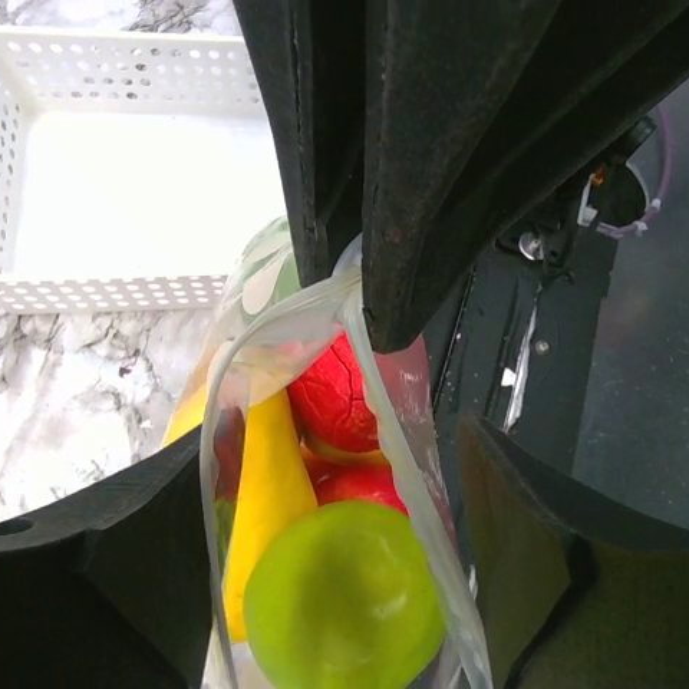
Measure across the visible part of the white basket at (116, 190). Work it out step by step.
Real size: about 21.5 cm
Opposite edges: (103, 309), (116, 33)
Apparent size = sqrt((116 - 103)^2 + (309 - 33)^2) = 276 px
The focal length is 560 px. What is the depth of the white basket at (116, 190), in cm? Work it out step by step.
Depth = focal length * real size / apparent size = 560 * 21.5 / 276 = 43.6 cm
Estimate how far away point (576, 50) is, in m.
0.067
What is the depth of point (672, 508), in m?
0.468
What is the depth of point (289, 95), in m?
0.072
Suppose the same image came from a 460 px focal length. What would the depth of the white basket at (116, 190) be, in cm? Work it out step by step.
Depth = focal length * real size / apparent size = 460 * 21.5 / 276 = 35.8 cm
